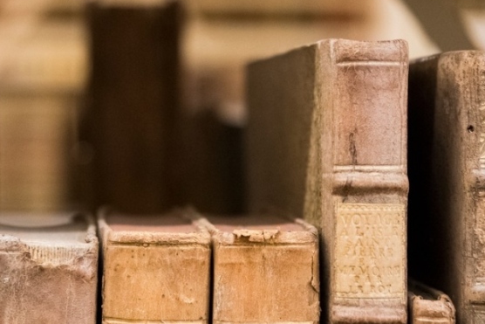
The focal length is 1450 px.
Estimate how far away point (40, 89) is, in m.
1.020
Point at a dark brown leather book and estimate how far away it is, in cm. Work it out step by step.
Position in the image: (133, 108)
Edge pixels: (128, 210), (136, 5)
Apparent size = √((136 - 128)² + (210 - 5)²) = 205 px
Physical size ≈ 10.6 cm
Distance from the camera = focal length × physical size / apparent size = 1450 × 10.6 / 205 = 75.0 cm
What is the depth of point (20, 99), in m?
1.023
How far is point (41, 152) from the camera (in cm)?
102.2
